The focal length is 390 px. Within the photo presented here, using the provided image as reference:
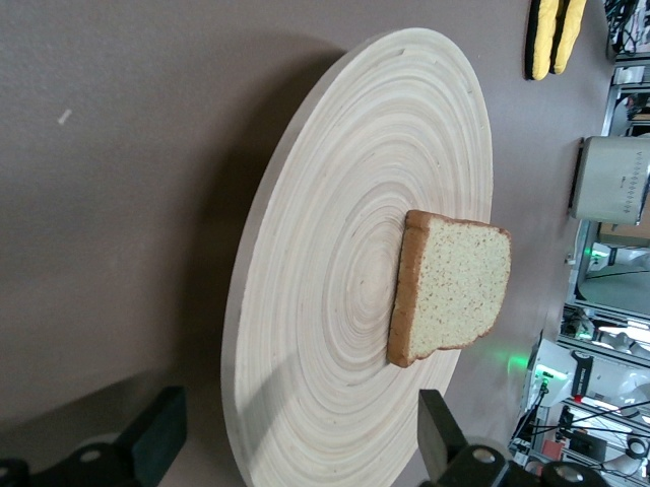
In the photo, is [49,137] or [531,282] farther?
[531,282]

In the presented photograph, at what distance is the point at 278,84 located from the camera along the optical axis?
183 millimetres

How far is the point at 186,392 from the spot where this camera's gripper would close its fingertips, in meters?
0.05

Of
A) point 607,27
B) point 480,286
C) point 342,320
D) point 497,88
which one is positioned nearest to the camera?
point 342,320

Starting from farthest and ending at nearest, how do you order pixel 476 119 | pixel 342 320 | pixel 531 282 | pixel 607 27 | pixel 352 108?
1. pixel 607 27
2. pixel 531 282
3. pixel 476 119
4. pixel 342 320
5. pixel 352 108

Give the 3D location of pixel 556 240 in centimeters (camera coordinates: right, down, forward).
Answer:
(64.8, -2.0, 111.2)

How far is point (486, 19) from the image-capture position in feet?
1.24

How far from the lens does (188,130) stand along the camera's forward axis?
15.1 cm

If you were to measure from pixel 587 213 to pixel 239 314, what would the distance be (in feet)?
4.33

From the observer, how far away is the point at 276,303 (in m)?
0.17

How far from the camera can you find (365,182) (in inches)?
9.01

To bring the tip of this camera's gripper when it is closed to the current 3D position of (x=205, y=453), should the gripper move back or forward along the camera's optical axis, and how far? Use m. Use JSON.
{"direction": "forward", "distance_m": 0.026}

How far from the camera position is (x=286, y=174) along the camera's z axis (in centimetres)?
14.0

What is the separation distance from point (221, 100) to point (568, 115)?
0.97 m

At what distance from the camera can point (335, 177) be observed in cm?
19.6

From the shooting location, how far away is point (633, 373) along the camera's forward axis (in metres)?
1.06

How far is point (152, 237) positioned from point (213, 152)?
43mm

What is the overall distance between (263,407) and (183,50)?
14.5 centimetres

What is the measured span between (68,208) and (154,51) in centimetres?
6.1

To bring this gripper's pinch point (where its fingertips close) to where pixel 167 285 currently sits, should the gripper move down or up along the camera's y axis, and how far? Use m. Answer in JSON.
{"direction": "up", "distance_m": 0.047}

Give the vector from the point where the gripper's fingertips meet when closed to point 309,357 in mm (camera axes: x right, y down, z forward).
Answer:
(0, -3, 49)

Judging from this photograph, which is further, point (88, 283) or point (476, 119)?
point (476, 119)

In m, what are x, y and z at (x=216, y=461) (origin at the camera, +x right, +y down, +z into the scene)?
(-0.056, 0.107, 0.197)

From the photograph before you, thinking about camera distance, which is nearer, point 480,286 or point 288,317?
point 288,317

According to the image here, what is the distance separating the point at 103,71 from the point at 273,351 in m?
0.12

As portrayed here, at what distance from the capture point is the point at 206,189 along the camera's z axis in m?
0.16

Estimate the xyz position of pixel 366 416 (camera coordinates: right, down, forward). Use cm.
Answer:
(2.7, 11.9, 27.6)
